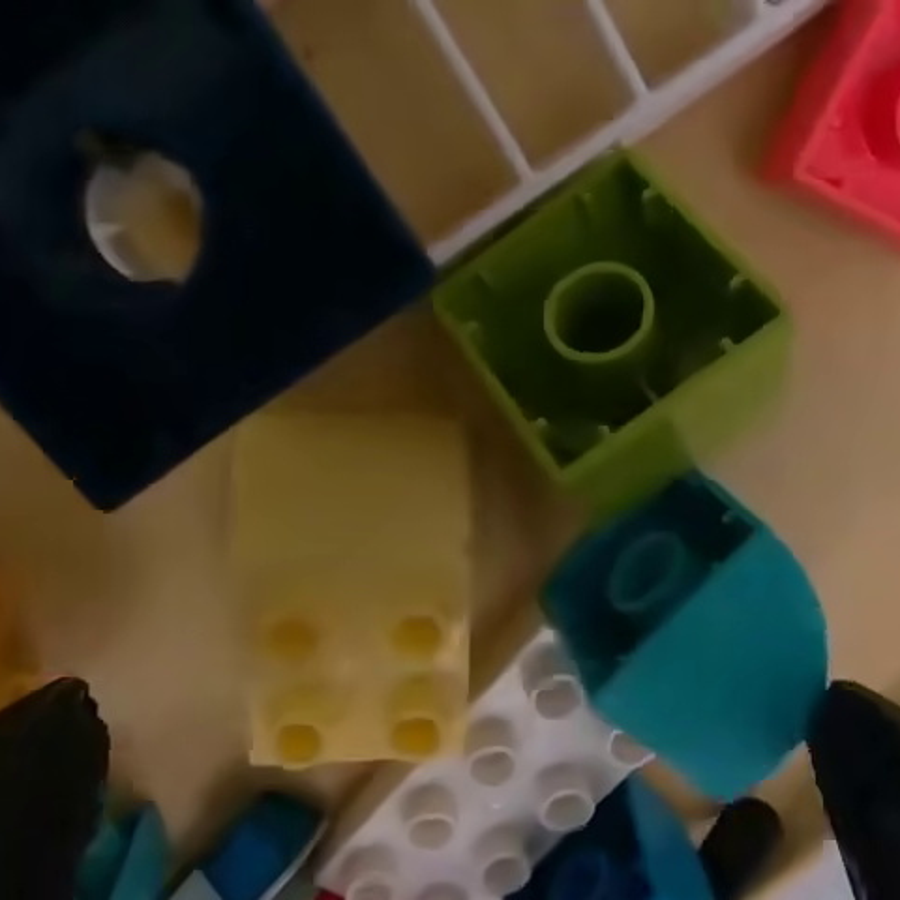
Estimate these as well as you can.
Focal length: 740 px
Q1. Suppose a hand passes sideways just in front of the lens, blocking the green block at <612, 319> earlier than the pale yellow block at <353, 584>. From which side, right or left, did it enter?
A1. right

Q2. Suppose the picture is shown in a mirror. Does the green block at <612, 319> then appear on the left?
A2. yes

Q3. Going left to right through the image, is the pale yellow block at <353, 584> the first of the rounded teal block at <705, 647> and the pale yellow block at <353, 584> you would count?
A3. yes

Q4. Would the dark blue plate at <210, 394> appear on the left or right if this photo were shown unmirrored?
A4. left

